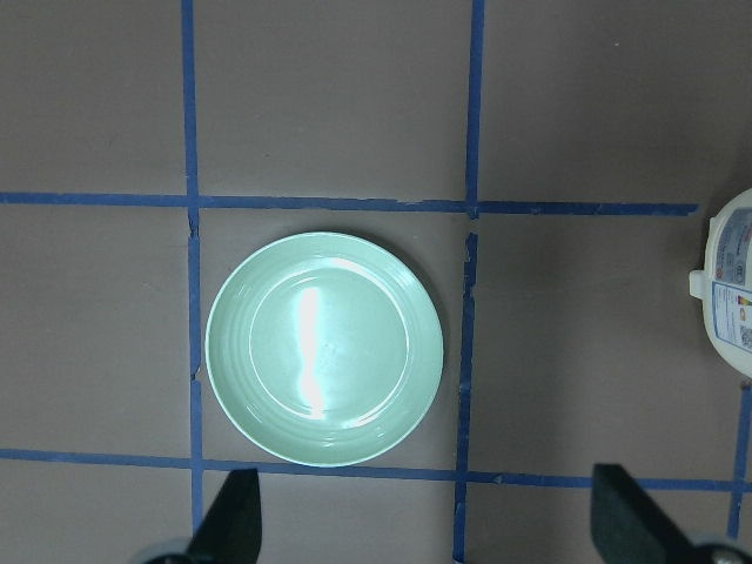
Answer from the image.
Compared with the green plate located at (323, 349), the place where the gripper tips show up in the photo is lower.
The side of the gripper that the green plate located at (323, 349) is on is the left.
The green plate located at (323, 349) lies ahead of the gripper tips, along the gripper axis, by 32 cm.
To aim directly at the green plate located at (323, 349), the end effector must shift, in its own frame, down.
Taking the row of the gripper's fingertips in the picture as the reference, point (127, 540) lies below it.
